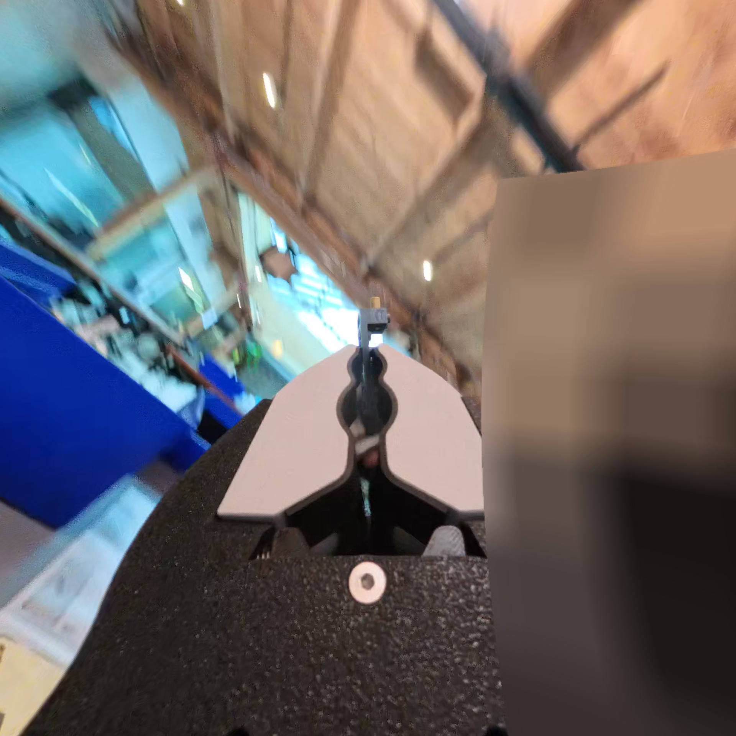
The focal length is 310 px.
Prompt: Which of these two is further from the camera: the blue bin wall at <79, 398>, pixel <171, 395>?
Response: Pixel <171, 395>

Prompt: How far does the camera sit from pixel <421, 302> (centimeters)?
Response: Approximately 453.9 centimeters

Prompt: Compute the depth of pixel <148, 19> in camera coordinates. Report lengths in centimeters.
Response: Approximately 357.9 centimeters

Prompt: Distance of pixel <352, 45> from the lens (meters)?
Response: Approximately 2.572 meters

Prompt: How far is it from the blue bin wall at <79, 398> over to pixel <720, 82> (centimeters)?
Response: Approximately 286.3 centimeters

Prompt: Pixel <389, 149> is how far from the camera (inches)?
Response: Approximately 121.2 inches

